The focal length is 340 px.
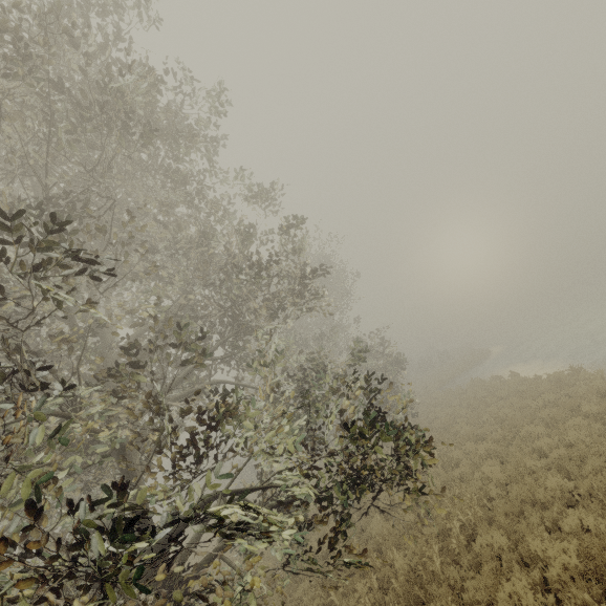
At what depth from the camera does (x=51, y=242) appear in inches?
133

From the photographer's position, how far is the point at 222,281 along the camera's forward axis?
906 centimetres

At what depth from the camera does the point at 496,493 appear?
31.7ft

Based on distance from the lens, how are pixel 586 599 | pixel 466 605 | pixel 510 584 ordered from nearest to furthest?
1. pixel 586 599
2. pixel 510 584
3. pixel 466 605

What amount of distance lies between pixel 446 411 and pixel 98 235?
64.8ft

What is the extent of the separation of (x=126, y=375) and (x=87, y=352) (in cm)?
313

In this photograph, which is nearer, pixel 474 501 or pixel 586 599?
pixel 586 599

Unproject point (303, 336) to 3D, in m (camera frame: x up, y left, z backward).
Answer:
(-2.40, -0.09, -25.02)

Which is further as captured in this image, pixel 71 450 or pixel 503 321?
pixel 503 321

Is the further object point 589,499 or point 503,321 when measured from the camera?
point 503,321

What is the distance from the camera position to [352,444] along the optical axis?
18.0ft

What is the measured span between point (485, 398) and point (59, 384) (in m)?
19.6

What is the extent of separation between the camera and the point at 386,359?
21.2 m

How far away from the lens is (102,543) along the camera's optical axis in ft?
8.18

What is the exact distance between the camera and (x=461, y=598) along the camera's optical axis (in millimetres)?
7089

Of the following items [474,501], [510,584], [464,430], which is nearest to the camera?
[510,584]

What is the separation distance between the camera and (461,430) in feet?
52.3

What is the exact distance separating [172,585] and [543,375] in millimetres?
20503

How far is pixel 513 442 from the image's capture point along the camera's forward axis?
1195 centimetres
